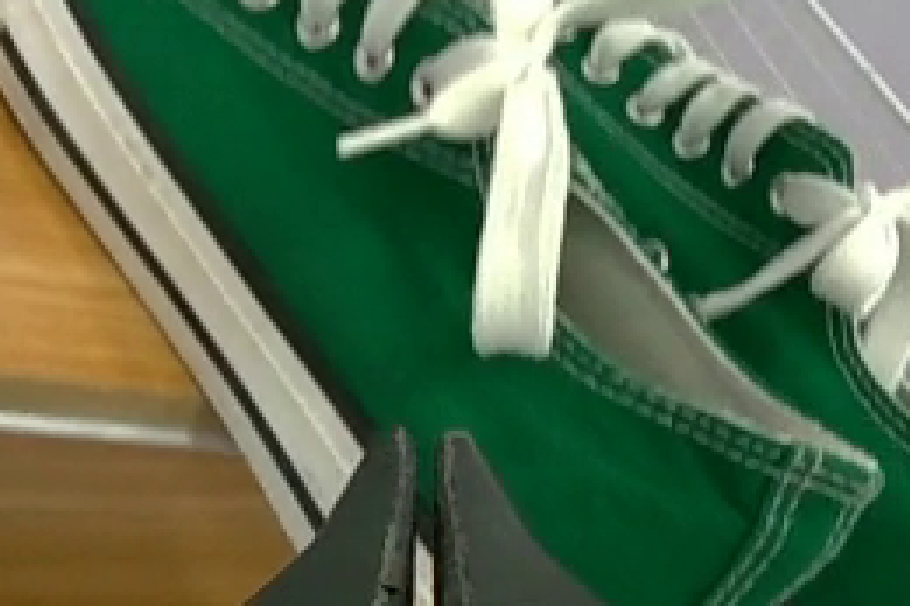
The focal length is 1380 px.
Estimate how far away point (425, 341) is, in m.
0.229
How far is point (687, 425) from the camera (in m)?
0.213
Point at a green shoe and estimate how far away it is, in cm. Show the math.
Position in the image: (218, 68)
Endpoints: (194, 367), (554, 83)
Apparent span = sqrt((554 - 194)^2 + (367 - 83)^2) = 459 px
Physical span: about 8.2 cm
Distance from the camera = focal length * physical span / apparent span = 1380 * 8.2 / 459 = 24.7 cm
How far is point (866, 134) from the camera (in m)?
0.618
